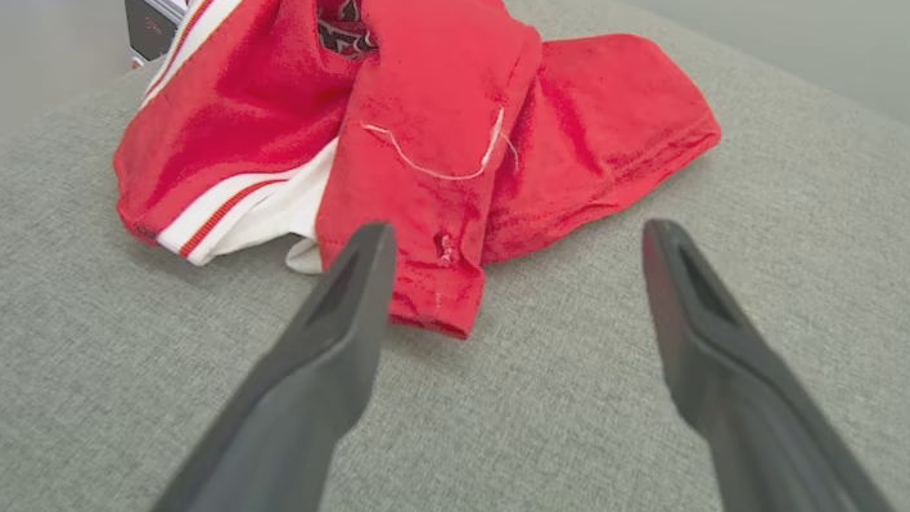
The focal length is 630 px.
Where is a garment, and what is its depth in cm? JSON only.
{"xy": [418, 104], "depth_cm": 21.5}
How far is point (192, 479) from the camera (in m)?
0.063
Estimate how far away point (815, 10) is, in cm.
62.6
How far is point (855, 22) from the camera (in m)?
0.615
